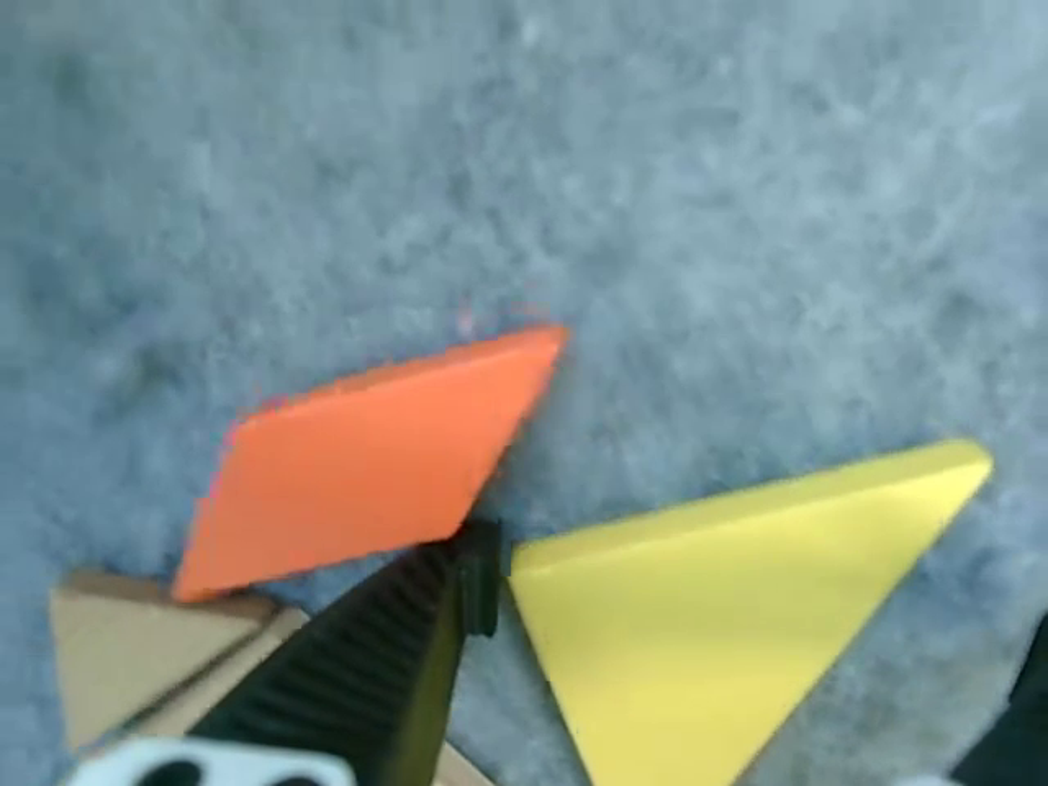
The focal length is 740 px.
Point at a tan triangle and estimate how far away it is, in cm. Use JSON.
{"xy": [123, 647], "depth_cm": 11.8}
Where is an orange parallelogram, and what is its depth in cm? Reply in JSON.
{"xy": [369, 460], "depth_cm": 10.3}
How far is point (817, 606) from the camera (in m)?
0.11
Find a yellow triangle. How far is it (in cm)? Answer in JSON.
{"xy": [737, 573], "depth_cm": 10.7}
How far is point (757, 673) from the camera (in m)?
0.12
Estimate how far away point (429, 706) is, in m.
0.09
